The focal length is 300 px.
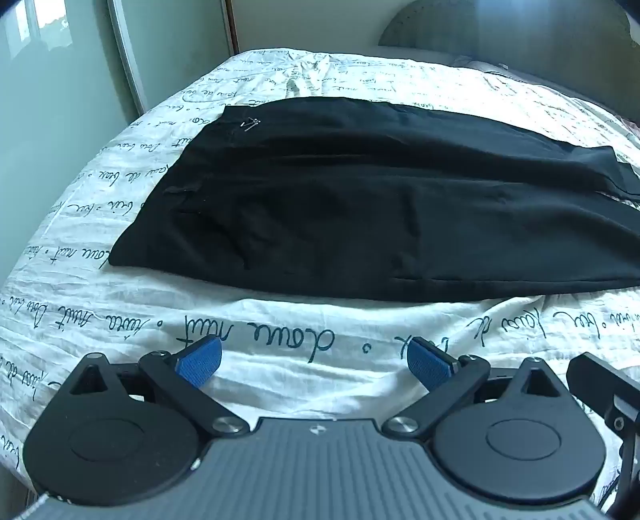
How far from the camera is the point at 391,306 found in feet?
0.587

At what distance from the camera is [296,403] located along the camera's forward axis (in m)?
0.143

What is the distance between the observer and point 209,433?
0.059 meters

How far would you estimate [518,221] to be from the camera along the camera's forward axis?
0.727 feet

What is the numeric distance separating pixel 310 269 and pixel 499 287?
0.433ft

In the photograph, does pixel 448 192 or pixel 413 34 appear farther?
pixel 413 34

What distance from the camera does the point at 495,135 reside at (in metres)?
0.342

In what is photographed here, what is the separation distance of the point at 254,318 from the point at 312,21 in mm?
1602

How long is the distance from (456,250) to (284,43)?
1597 millimetres

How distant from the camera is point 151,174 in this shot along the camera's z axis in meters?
0.305

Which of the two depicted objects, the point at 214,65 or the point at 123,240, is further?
the point at 214,65

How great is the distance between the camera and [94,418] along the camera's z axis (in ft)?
0.166

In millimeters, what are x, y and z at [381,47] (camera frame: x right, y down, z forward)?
(324, -1109, 1164)

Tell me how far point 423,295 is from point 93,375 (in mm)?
178

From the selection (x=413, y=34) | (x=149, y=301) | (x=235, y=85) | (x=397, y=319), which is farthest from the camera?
(x=413, y=34)

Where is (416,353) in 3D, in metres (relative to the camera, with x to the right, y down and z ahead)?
(0.046, 0.039, 0.130)

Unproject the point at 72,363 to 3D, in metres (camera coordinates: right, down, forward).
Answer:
(-0.177, 0.069, 0.154)

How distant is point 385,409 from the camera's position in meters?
0.137

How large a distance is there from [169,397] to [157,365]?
19mm

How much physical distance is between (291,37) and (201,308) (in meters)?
1.611

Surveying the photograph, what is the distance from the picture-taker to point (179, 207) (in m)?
0.246

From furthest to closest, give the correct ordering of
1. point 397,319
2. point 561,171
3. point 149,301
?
point 561,171 → point 149,301 → point 397,319

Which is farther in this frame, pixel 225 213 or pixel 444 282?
pixel 225 213
